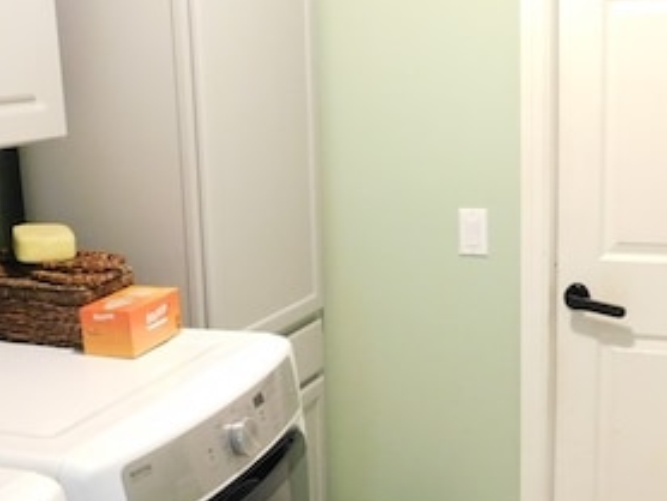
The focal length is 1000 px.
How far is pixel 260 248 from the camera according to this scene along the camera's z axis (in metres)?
2.18

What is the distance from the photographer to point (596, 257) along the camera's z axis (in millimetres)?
2348

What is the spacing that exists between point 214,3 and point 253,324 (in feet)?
2.19

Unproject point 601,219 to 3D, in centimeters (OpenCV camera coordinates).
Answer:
(61, -7, 233)

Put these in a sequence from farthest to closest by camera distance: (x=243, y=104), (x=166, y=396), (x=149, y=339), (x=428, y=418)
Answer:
1. (x=428, y=418)
2. (x=243, y=104)
3. (x=149, y=339)
4. (x=166, y=396)

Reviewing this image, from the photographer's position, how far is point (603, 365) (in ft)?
7.84

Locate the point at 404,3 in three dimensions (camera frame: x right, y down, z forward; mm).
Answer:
(160, -565, 2356)

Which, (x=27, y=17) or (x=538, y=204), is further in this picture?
(x=538, y=204)

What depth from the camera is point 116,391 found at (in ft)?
4.93

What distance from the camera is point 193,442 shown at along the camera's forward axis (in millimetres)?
1388

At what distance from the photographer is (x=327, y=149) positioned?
2476mm

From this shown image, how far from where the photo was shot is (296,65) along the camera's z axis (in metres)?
2.32

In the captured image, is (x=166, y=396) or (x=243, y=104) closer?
(x=166, y=396)

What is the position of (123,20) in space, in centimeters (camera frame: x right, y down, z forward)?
(-41, -45, 196)

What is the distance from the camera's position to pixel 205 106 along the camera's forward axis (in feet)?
6.42

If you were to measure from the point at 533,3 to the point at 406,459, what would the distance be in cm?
115

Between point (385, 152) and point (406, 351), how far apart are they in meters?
0.50

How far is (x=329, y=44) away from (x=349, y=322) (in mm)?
686

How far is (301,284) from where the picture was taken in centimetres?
239

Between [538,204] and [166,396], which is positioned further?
[538,204]

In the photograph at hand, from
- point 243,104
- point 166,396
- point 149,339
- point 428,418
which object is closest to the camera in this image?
point 166,396

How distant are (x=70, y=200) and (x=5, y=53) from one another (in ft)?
1.26

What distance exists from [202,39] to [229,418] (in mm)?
809
